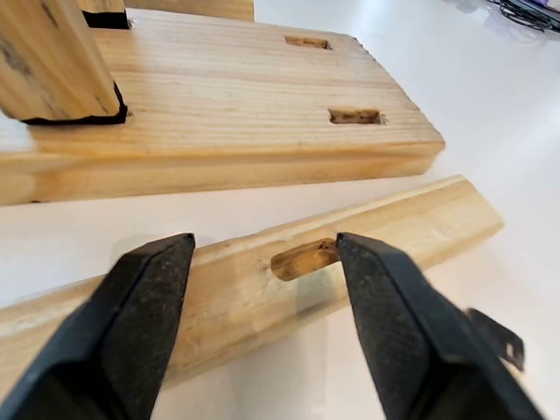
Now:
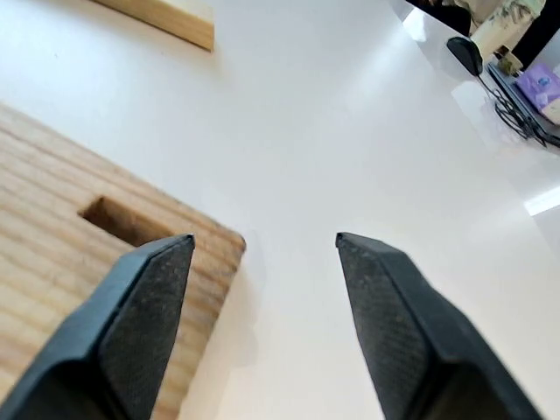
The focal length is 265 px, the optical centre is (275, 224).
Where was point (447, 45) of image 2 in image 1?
out of view
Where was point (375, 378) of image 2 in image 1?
on the gripper
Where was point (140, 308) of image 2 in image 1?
on the gripper
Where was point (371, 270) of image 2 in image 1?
on the gripper
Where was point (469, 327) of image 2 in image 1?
on the gripper
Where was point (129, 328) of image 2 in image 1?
on the gripper
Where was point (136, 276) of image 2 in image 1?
on the gripper
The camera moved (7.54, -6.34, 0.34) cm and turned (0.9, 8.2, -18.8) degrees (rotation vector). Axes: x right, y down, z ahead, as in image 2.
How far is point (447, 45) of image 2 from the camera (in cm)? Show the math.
In image 1: out of view, so can't triangulate
Estimated depth ≈ 57.1 cm
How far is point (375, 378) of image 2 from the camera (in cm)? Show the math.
In image 1: it moves with the camera, so can't triangulate
Estimated depth ≈ 7.2 cm
